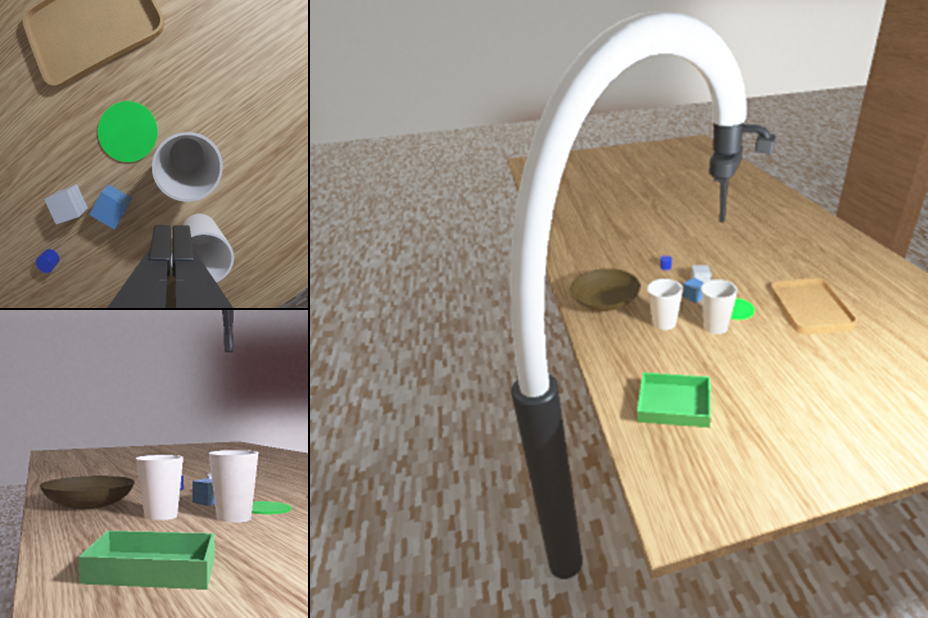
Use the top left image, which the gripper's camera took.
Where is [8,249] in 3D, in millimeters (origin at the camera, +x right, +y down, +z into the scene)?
(-264, 174, 453)

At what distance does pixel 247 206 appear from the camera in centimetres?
39.8

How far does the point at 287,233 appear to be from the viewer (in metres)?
0.398

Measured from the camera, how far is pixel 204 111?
38.7 cm

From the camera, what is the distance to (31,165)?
0.425 metres

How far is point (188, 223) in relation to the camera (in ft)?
1.213

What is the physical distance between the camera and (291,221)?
395 millimetres

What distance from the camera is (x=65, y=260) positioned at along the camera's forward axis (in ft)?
1.450

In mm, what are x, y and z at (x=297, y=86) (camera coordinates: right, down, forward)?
(207, -96, 367)

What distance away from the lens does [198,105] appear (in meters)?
0.386

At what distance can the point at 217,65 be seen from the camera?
37.6 cm

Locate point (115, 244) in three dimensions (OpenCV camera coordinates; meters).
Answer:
(-0.061, 0.141, 0.428)
